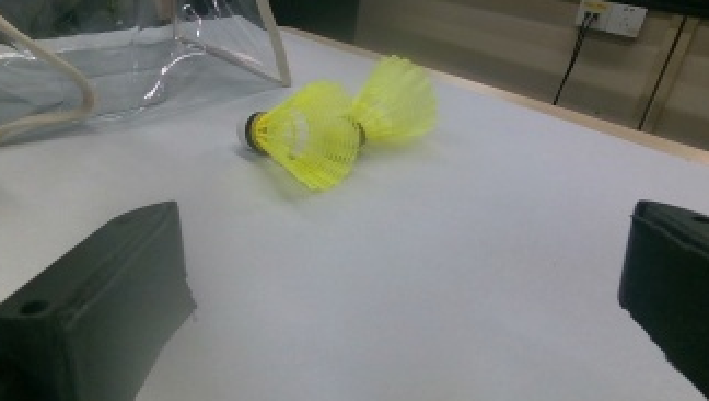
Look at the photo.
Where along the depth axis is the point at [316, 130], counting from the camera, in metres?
Along the camera's viewing axis, the point at [316, 130] is 0.314 m out.

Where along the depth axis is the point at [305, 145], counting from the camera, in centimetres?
Measured from the camera, the point at [305, 145] is 31.4 cm away.

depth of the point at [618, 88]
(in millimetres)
Looking through the camera, the point at [618, 88] is about 1359 mm away.

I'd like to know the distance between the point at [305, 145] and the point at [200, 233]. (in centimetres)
The vector from the point at [305, 145] to the point at [200, 233] has a length of 10.0 cm.

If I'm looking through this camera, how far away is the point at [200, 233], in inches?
From the lens, the point at [200, 233] is about 9.6 in away.

